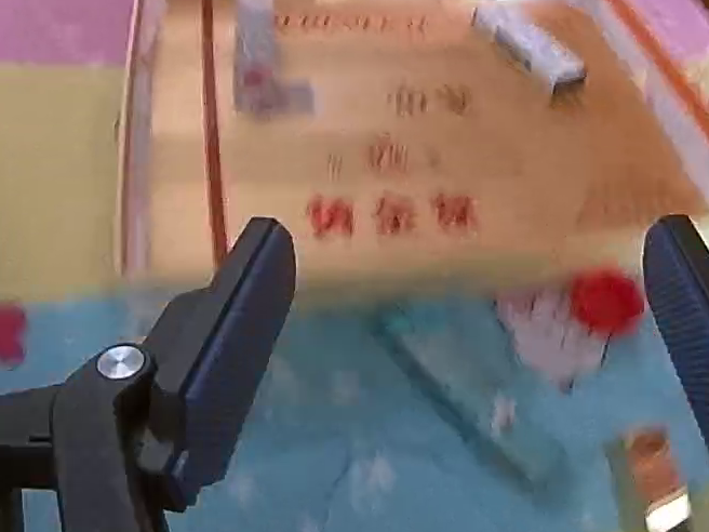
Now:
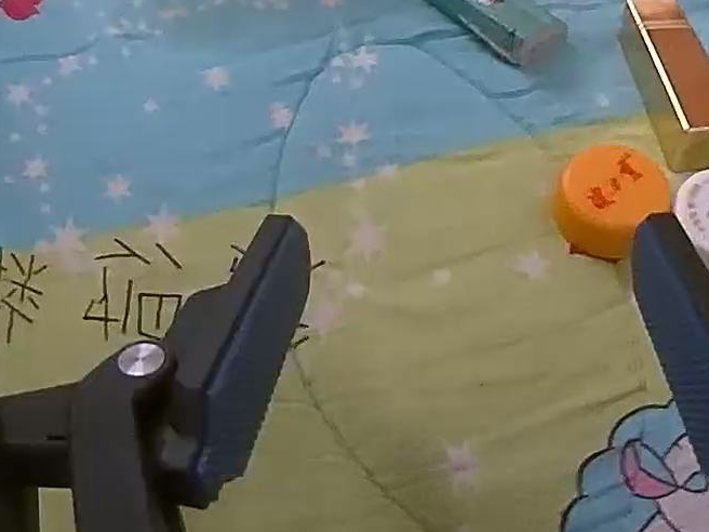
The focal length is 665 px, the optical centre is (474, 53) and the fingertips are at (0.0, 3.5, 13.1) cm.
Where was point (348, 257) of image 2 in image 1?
out of view
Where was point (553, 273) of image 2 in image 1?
out of view
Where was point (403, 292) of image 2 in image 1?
out of view
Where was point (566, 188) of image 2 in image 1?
out of view
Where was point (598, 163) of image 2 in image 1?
out of view
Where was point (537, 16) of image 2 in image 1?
[543, 451]
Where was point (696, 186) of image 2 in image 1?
out of view
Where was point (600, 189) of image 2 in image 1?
out of view
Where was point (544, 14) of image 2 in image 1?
[548, 444]
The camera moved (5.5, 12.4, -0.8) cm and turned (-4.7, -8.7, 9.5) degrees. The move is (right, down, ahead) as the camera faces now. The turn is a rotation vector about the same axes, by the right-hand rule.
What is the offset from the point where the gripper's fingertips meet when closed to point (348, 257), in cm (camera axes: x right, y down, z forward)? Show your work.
Match in image 1: out of view, so can't triangulate
Depth ≈ 15.4 cm
Right of the camera ≈ -3.0 cm
Down from the camera ≈ 4.9 cm
From the fingertips = (right, down, depth) - fingertips = (-3.0, 4.9, 15.4) - (0.0, 3.5, 13.1) = (-3.0, 1.4, 2.3) cm
Between the fingers? no
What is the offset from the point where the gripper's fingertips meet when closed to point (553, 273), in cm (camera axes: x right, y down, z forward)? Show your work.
Match in image 1: out of view, so can't triangulate
Depth ≈ 15.5 cm
Right of the camera ≈ 1.9 cm
Down from the camera ≈ 5.3 cm
From the fingertips = (right, down, depth) - fingertips = (1.9, 5.3, 15.5) - (0.0, 3.5, 13.1) = (1.9, 1.8, 2.4) cm
Between the fingers? no
